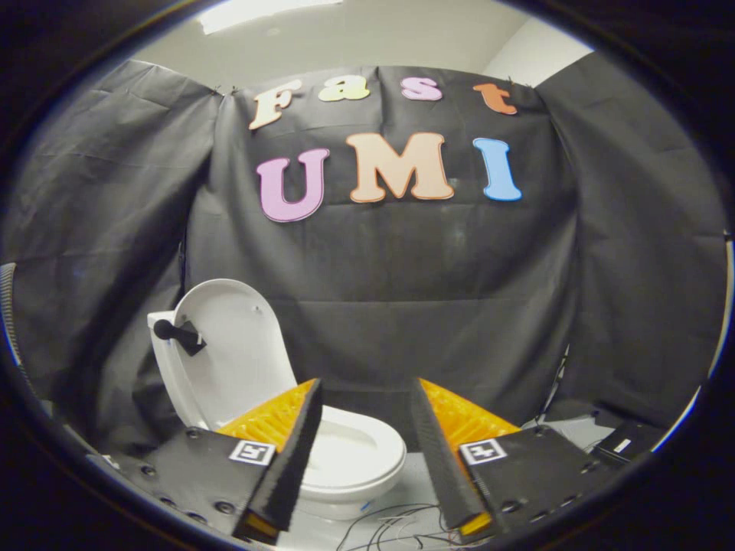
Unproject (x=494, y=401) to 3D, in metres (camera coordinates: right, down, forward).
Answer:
(0.496, 0.561, 0.771)

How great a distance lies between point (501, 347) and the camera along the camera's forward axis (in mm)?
786

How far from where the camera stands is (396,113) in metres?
0.771

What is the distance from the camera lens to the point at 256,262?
86.6 cm

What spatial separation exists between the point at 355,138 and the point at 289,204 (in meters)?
0.368

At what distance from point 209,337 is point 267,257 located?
44.3 centimetres

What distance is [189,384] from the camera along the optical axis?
0.382m

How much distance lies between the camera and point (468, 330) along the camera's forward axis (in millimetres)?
806

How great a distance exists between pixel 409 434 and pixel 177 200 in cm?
144.6

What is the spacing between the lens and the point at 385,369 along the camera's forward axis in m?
0.824

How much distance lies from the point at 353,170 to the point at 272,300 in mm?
598

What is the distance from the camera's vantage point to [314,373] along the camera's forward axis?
840mm

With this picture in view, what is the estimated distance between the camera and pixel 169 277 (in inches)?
29.89

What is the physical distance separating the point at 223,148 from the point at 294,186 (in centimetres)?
48.8

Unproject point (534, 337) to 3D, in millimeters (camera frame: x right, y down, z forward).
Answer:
(623, 257, 757)

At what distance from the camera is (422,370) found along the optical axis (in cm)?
81.6

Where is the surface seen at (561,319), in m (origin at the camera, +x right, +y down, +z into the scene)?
(0.770, 0.191, 0.762)

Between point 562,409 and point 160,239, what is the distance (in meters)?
1.907
